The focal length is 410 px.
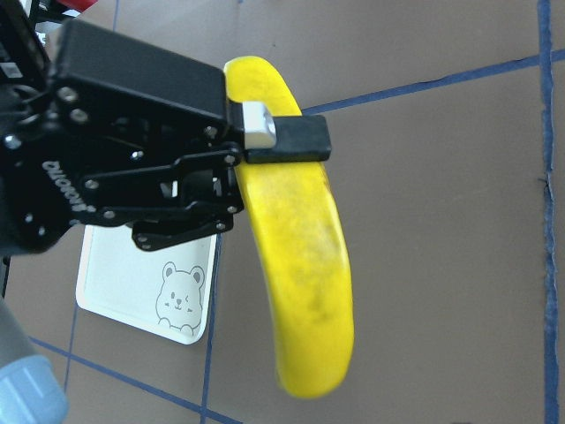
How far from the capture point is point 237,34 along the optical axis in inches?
24.76

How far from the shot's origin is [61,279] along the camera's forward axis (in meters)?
0.871

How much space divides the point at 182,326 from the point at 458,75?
48.6 cm

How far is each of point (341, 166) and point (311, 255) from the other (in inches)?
12.20

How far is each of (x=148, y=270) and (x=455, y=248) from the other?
0.486m

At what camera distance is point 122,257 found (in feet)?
2.390

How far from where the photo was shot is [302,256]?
178 millimetres

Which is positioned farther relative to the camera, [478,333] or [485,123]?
[485,123]

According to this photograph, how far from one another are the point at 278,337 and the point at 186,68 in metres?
0.120

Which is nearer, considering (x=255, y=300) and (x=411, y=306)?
(x=411, y=306)

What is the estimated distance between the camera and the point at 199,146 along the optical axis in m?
0.173

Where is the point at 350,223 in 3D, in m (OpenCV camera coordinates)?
(0.075, 0.015, 0.455)

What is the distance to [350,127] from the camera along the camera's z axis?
0.474 m

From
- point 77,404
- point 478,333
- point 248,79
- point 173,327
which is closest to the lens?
point 248,79

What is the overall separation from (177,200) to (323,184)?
0.223ft

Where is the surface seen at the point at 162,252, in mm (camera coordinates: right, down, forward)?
(-194, 67, 657)

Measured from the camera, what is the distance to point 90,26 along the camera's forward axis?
0.150 m

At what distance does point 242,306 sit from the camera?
1.760 feet

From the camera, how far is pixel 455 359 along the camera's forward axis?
0.366 meters

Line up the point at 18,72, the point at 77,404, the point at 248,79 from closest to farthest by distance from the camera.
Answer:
the point at 18,72 → the point at 248,79 → the point at 77,404

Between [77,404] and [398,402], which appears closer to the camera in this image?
[398,402]

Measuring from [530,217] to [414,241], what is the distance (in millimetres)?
103

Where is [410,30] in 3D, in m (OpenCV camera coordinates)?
(0.138, -0.197, 0.445)
